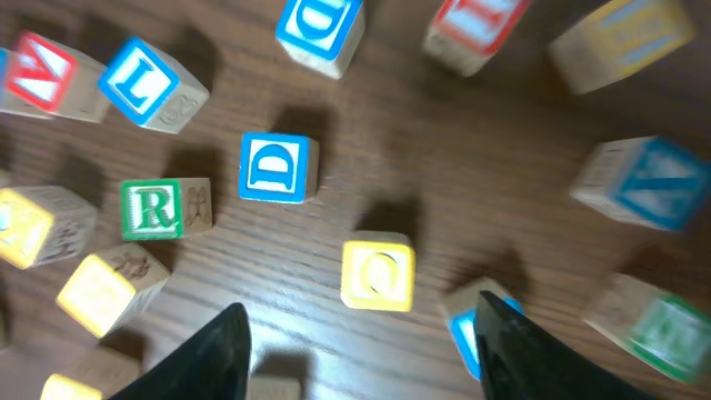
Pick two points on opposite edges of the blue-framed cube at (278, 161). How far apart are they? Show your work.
Actual span: about 3.0 cm
Endpoints: (276, 201), (281, 133)
Span in the image = sqrt((281 - 276)^2 + (201 - 133)^2) = 68 px
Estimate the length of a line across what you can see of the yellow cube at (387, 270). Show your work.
Actual span: about 3.2 cm
Endpoints: (342, 269), (413, 272)
Span in the image = sqrt((413 - 342)^2 + (272 - 269)^2) = 71 px
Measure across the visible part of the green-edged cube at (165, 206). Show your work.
Actual span: about 2.7 cm
Endpoints: (165, 179), (167, 237)
Span in the image = sqrt((167 - 165)^2 + (237 - 179)^2) = 58 px
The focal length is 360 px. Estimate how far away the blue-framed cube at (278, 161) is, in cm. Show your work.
Depth = focal length * actual span / span in the image = 360 * 3.0 / 68 = 15.9 cm
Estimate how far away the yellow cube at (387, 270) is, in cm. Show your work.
Depth = focal length * actual span / span in the image = 360 * 3.2 / 71 = 16.2 cm
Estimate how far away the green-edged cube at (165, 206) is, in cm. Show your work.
Depth = focal length * actual span / span in the image = 360 * 2.7 / 58 = 16.8 cm
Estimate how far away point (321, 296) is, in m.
0.195
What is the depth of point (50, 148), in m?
0.203
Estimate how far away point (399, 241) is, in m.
0.165
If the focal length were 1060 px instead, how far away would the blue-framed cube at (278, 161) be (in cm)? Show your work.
Depth = focal length * actual span / span in the image = 1060 * 3.0 / 68 = 46.8 cm
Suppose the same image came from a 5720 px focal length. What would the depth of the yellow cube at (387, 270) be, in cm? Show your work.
Depth = focal length * actual span / span in the image = 5720 * 3.2 / 71 = 257.8 cm
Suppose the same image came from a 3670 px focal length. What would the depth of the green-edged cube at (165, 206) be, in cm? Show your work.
Depth = focal length * actual span / span in the image = 3670 * 2.7 / 58 = 170.8 cm
